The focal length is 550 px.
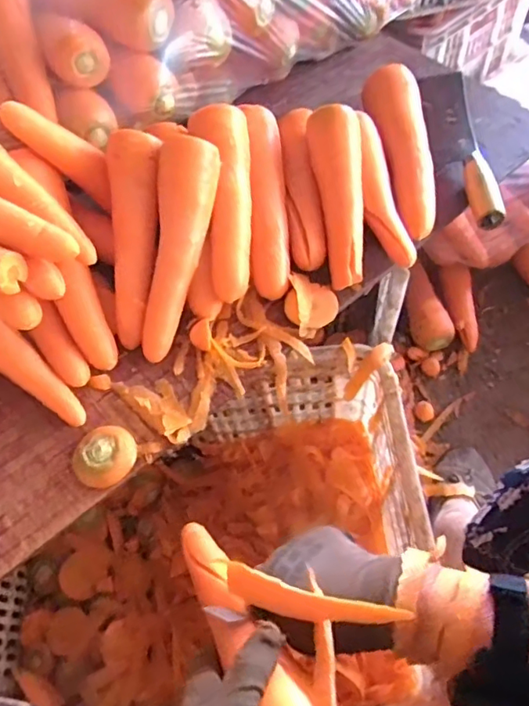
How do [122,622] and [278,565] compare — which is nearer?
[278,565]

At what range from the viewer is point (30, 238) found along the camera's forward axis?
454 mm

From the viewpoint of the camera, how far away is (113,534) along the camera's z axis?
0.765m

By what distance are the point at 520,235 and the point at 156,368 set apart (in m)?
0.674

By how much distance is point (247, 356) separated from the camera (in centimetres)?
52.8

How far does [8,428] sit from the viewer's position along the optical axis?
19.85 inches

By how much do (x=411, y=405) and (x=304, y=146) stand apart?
17.76 inches

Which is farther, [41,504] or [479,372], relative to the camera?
[479,372]

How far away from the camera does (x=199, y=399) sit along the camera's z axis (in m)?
0.510

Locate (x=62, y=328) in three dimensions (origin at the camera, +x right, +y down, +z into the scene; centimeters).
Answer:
(-19.1, -2.3, 51.8)

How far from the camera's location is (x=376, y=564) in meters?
0.387

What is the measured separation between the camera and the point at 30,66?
0.536 metres

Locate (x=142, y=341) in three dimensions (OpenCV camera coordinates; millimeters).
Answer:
(-116, -11, 523)

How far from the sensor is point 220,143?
539 mm

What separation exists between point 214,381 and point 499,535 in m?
0.344

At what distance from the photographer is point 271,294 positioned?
0.549 m

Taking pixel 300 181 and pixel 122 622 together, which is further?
pixel 122 622

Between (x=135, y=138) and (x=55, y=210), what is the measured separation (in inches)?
4.09

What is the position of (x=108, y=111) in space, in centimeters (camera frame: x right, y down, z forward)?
(-15.8, -24.5, 55.6)

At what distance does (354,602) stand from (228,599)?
0.331 feet

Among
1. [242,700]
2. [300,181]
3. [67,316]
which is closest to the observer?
[242,700]

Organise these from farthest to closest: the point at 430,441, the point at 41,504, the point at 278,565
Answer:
the point at 430,441 > the point at 41,504 > the point at 278,565

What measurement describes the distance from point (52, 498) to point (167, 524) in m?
0.309
